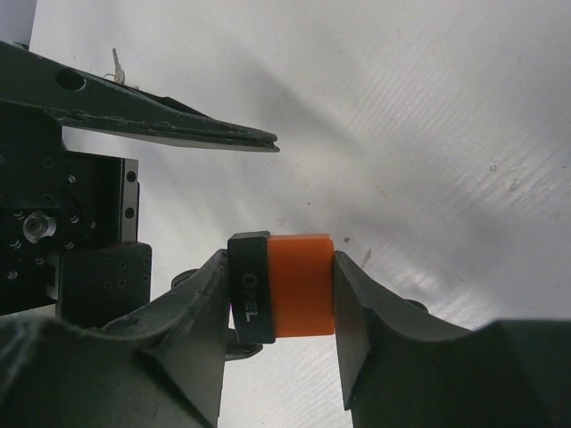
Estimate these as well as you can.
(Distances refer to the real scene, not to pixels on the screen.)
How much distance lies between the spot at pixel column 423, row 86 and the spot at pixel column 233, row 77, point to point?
14.5 cm

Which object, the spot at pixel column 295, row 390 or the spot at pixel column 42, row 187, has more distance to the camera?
The spot at pixel column 295, row 390

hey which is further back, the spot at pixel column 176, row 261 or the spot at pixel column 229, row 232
The spot at pixel column 176, row 261

